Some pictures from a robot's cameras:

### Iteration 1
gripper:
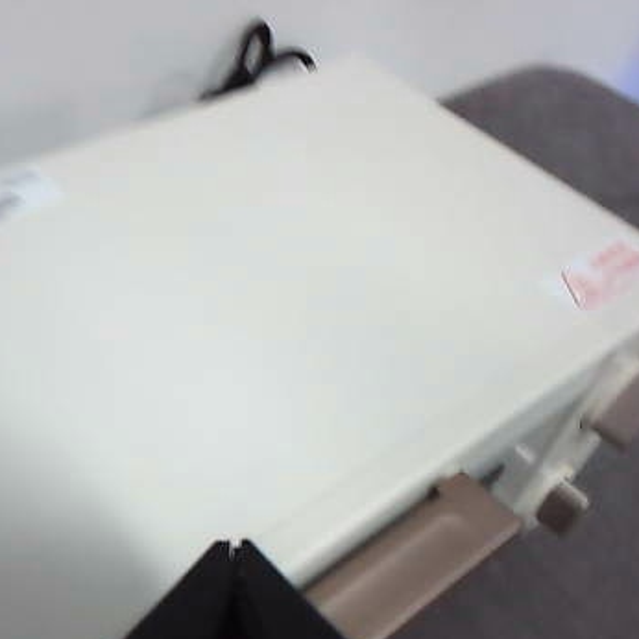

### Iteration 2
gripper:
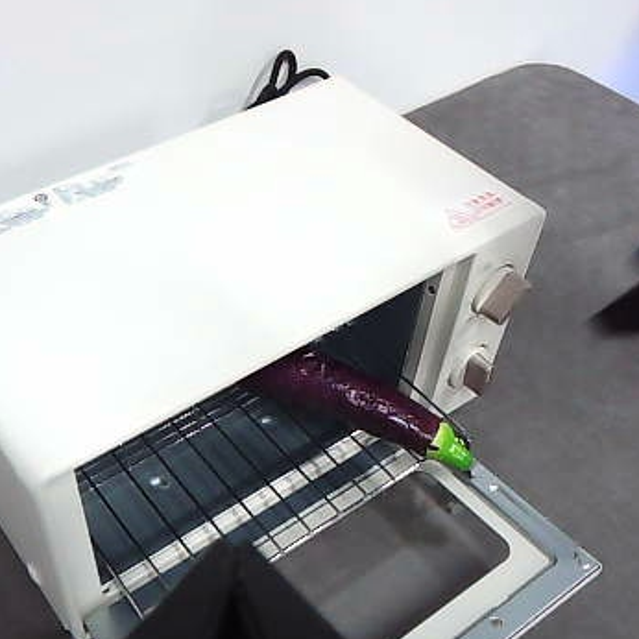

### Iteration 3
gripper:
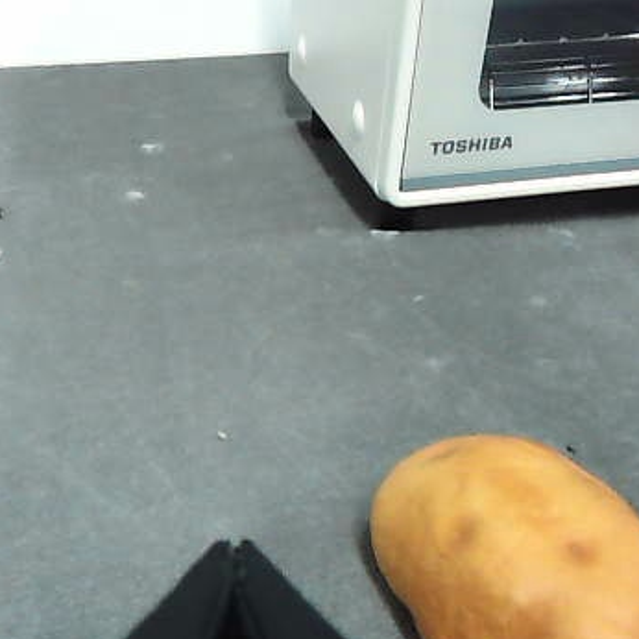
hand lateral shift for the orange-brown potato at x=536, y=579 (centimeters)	7 right
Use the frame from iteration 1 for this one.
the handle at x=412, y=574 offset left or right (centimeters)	5 right
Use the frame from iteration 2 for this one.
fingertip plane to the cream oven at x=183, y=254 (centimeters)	39
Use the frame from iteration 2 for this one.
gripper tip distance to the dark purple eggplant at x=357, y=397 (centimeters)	43
